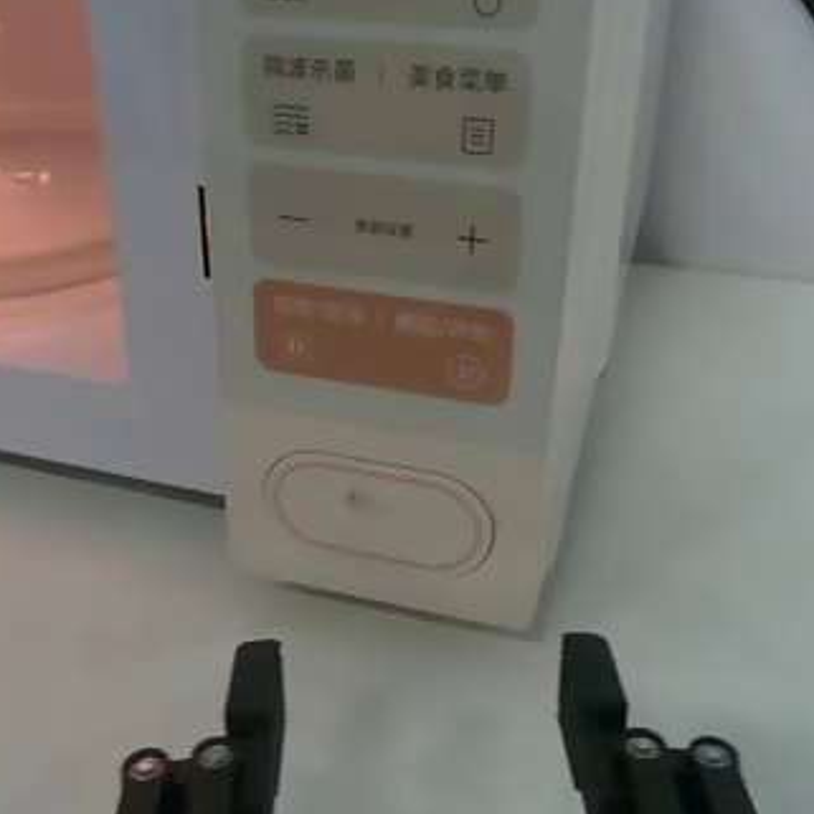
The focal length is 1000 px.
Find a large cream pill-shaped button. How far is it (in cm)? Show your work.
Pixel: (376, 513)
Opposite edges: (265, 492), (492, 532)
Apparent size = sqrt((492 - 265)^2 + (532 - 492)^2) = 230 px
Real size: about 5.7 cm
Depth = focal length * real size / apparent size = 1000 * 5.7 / 230 = 24.8 cm
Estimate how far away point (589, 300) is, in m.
0.237
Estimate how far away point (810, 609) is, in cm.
27.8
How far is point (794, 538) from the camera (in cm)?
30.7
